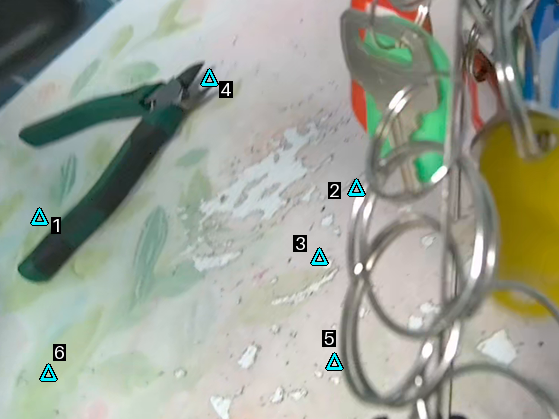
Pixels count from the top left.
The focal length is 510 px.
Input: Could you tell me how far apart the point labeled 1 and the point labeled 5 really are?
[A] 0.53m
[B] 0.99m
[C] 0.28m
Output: [C] 0.28m
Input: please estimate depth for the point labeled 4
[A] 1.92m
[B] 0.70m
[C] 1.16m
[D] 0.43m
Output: [D] 0.43m
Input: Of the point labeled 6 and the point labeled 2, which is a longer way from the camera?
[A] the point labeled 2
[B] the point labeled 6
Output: [B] the point labeled 6
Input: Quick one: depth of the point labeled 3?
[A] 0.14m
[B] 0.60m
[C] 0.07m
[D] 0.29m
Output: [D] 0.29m
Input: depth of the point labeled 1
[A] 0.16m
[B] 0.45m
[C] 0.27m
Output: [B] 0.45m
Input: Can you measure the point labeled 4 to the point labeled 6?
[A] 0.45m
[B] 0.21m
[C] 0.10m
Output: [B] 0.21m
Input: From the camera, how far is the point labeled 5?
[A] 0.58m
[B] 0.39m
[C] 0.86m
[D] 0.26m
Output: [D] 0.26m
